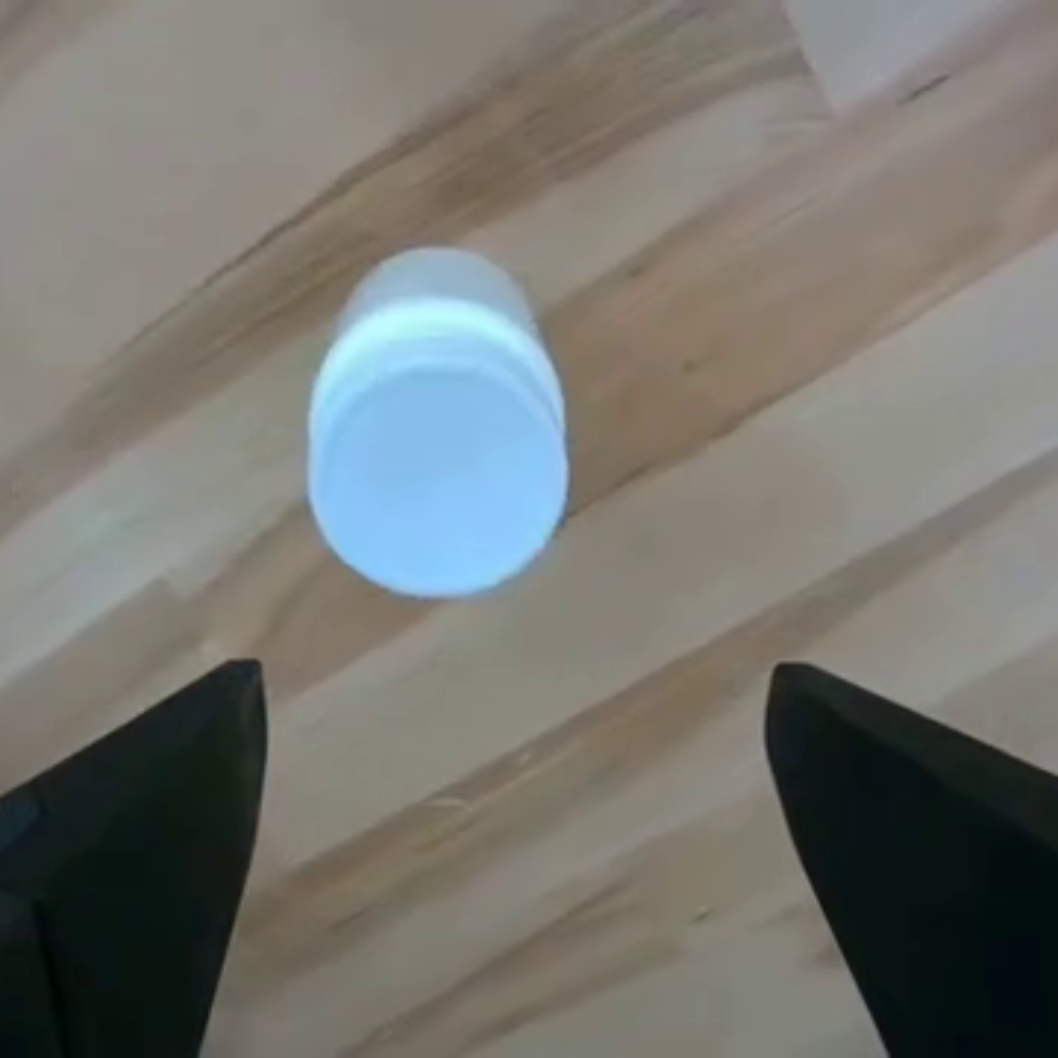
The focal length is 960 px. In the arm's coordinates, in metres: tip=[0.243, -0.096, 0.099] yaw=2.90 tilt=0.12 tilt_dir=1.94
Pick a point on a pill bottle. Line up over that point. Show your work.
Pill bottle: at (439, 465)
Where the gripper would land: (492, 584)
Gap right in the picture ≈ -0.007 m
Gap up in the picture ≈ 0.018 m
Picture right, in the arm's axes = (cos(yaw), sin(yaw)) = (cos(2.90), sin(2.90)) = (-0.971, 0.239)
Picture up, in the arm's axes = (-sin(yaw), cos(yaw)) = (-0.239, -0.971)
Move = gap right × picture right + gap up × picture up = -0.007 × (-0.971, 0.239) + 0.018 × (-0.239, -0.971) = (0.002, -0.019) m
Target = tip + move = (0.243, -0.096) + (0.002, -0.019) = (0.245, -0.115) m
Distance to move = √(0.002² + (-0.019)²) = 0.019 m
Lined up before moving (within 0.02 m)? 0.019 < 0.02, so yes
